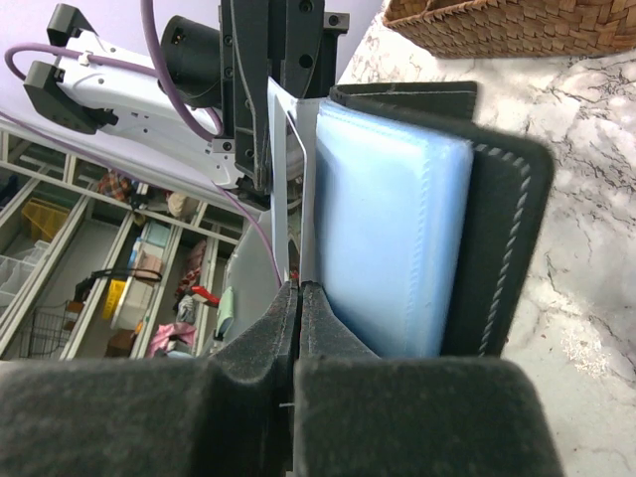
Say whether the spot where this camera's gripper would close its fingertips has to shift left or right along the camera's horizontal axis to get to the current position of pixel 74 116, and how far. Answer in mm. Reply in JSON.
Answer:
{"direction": "left", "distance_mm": 267}

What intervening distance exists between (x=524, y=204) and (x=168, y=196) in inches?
113.20

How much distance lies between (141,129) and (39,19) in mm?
398

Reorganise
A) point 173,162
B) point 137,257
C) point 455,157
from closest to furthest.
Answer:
point 455,157 → point 173,162 → point 137,257

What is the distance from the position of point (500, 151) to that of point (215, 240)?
3093 millimetres

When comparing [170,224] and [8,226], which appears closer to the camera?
[8,226]

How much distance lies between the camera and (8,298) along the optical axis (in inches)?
79.35

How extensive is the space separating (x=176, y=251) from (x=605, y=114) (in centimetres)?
281.4

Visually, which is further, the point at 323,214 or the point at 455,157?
the point at 323,214

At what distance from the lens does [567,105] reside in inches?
10.68

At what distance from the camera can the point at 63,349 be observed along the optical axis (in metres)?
2.087

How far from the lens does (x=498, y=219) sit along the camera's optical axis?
7.8 cm

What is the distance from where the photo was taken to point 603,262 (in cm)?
21.7

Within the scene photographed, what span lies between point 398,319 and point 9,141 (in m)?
3.147

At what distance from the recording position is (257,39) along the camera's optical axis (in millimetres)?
213

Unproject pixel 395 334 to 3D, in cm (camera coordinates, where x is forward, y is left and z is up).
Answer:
(10.4, -2.0, -2.5)

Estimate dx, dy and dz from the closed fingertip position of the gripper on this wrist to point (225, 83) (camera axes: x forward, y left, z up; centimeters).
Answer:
(9.9, 5.6, 12.0)

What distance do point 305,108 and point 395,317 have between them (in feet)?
0.226

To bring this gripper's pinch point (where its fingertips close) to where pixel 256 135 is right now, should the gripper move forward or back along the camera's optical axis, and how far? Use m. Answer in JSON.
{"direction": "forward", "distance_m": 0.041}

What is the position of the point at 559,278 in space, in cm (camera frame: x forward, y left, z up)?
(23.7, -14.7, -2.3)

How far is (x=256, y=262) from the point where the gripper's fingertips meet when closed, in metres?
0.766

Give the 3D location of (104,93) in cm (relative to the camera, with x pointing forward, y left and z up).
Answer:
(38.5, 21.6, 14.7)

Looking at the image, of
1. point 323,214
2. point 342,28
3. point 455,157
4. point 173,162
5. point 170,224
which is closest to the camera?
point 455,157

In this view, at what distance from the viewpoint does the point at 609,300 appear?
20.8 centimetres

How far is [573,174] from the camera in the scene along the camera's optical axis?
0.823 ft

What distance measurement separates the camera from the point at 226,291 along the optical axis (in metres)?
1.002

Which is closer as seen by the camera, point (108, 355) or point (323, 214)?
point (323, 214)
